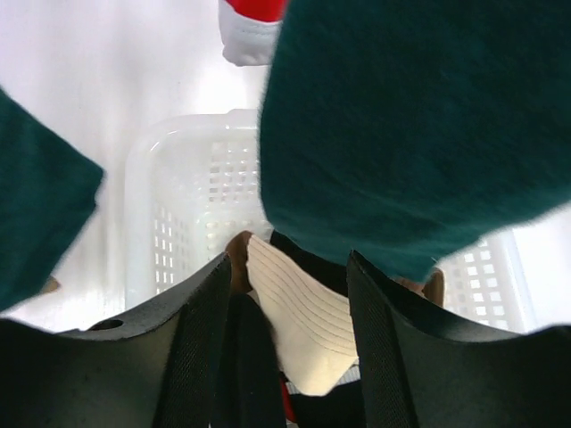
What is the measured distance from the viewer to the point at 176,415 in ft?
0.257

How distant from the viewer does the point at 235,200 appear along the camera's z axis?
30.3 centimetres

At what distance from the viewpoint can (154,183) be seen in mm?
210

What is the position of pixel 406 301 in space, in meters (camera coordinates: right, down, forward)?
(0.031, 0.023, 0.092)

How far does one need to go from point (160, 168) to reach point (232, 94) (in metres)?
0.157

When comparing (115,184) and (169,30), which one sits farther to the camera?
(169,30)

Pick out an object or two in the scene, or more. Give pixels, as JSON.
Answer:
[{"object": "teal sock", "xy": [419, 134]}]

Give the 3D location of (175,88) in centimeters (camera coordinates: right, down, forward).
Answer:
(-10.9, -12.0, 32.8)

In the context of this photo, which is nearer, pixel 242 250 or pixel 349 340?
pixel 349 340

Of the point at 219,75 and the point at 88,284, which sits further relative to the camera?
the point at 219,75

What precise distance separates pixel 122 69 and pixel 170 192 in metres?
0.157

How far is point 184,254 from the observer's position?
273 mm

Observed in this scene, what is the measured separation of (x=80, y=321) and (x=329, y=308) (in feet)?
0.628

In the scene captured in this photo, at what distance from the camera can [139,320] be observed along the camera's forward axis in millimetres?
79

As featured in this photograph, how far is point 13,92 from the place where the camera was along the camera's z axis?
0.947ft

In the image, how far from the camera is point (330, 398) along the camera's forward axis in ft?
0.861

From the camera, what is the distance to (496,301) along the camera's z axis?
260 millimetres

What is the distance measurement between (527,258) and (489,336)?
0.405 meters
